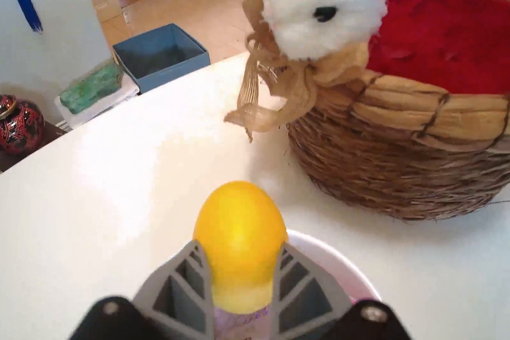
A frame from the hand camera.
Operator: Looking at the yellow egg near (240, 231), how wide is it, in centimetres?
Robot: About 3.4 centimetres.
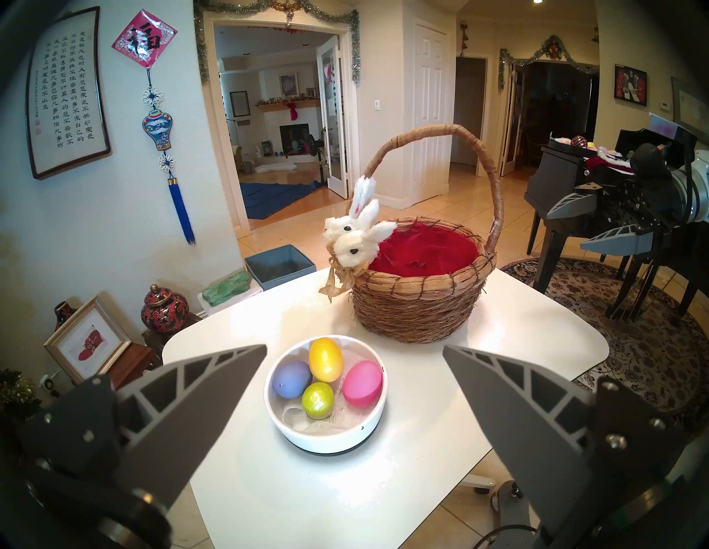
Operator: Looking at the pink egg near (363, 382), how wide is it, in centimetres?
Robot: About 4.1 centimetres.
